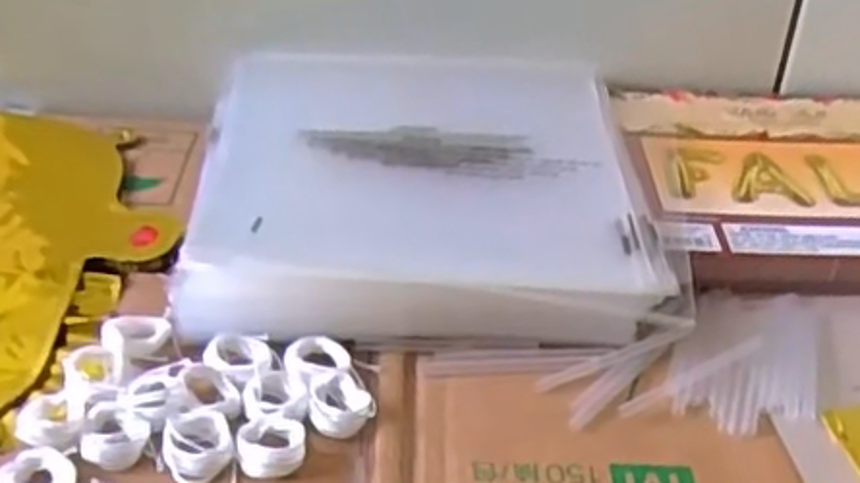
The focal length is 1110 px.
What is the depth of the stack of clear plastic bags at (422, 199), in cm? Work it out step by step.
Endpoints: (172, 271), (678, 277)
True span ≈ 25.9 cm
Span in pixels = √((678 − 172)² + (277 − 271)²) = 506 px
Depth = focal length × true span / span in pixels = 1110 × 25.9 / 506 = 56.8 cm
